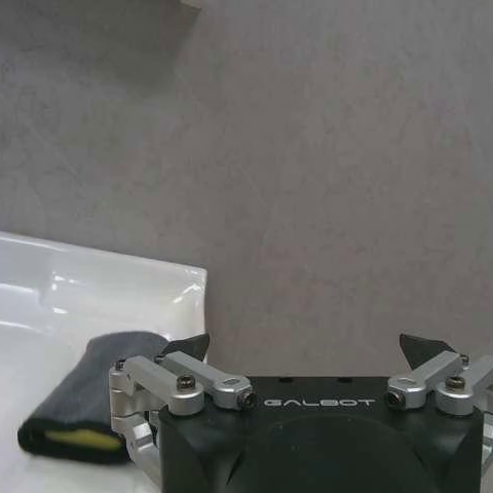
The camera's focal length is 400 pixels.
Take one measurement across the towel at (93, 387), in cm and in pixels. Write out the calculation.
Physical span ≈ 13.4 cm
Opposite edges: (67, 459), (113, 333)
Span in the image = √((113 - 67)² + (459 - 333)²) = 134 px
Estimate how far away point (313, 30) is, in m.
0.59
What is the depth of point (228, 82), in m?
0.58
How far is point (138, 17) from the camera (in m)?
0.53
